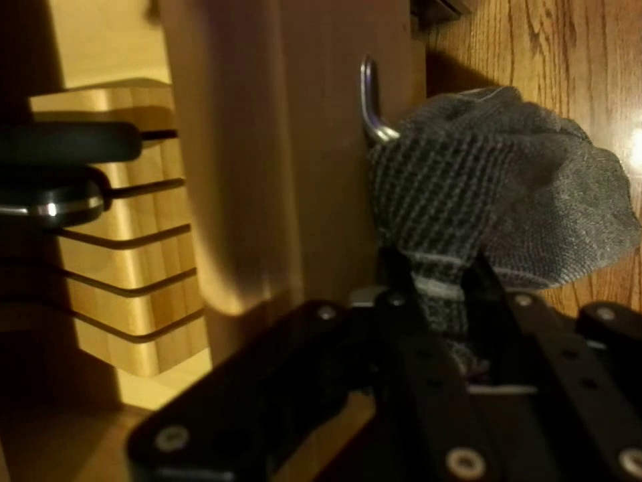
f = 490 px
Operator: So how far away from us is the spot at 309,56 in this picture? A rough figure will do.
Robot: 0.14 m.
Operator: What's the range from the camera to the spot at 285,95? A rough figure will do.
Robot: 0.13 m.
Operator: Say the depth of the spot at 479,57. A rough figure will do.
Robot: 0.88 m.
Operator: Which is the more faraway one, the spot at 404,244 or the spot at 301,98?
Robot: The spot at 404,244.
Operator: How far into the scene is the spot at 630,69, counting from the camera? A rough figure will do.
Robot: 0.78 m.
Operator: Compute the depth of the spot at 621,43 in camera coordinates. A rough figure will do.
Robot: 0.78 m.
